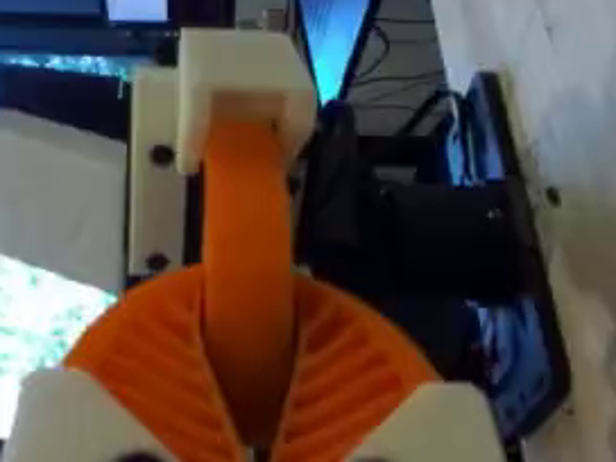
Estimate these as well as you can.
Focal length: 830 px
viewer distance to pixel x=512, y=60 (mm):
465
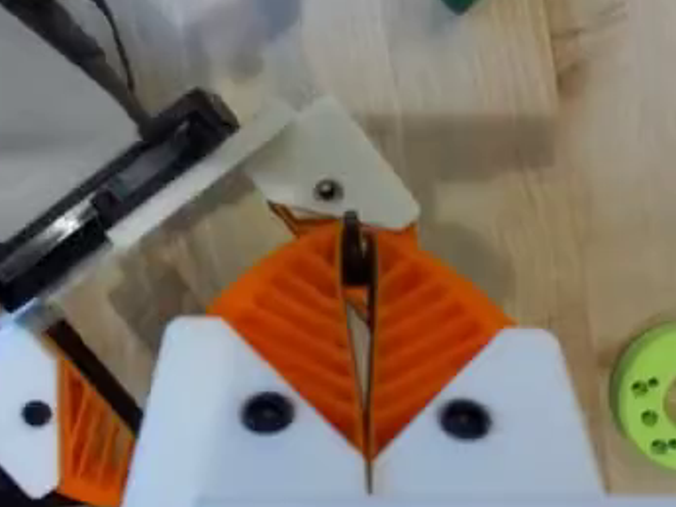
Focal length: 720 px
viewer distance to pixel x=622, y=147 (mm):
412
